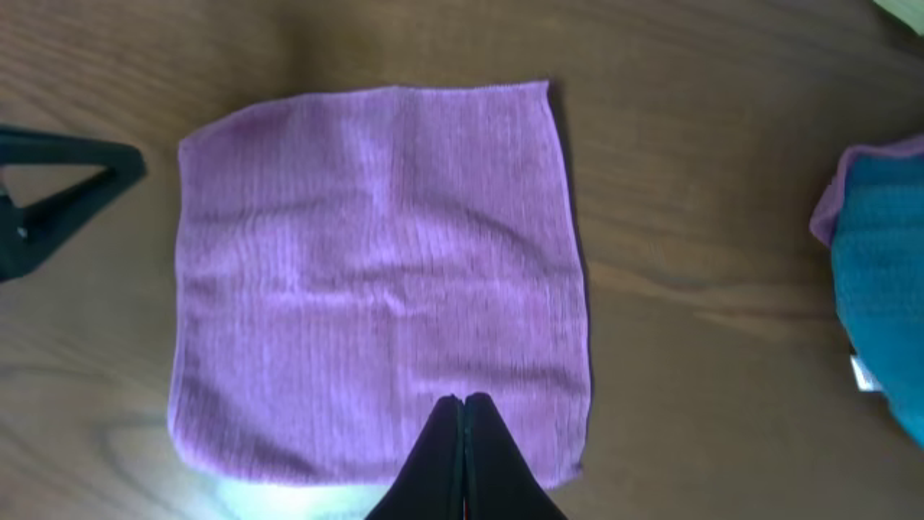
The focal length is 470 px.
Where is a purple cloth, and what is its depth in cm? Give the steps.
Pixel: (380, 276)
Edge pixels: (179, 282), (583, 284)
Size in pixels = √((583 − 179)² + (284 − 282)²) = 404 px
Actual size ≈ 30.7 cm
Distance = focal length × actual size ÷ size in pixels = 470 × 30.7 ÷ 404 = 35.7 cm
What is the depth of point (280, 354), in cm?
35.1
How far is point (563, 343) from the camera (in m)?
0.334
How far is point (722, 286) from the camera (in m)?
0.330
